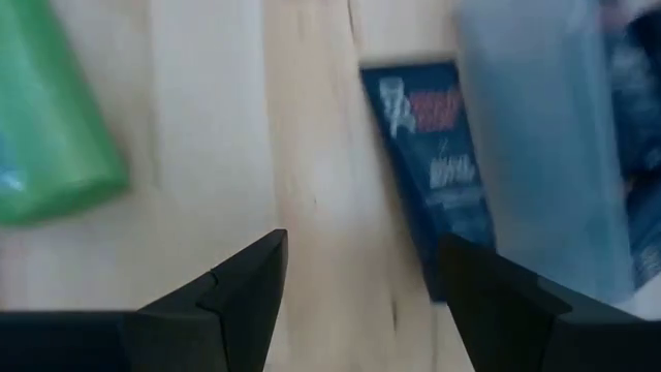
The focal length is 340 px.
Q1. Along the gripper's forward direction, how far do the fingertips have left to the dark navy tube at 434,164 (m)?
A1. 0.027 meters

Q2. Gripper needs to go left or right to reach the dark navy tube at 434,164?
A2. right

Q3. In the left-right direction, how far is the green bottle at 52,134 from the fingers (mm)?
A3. left 95 millimeters

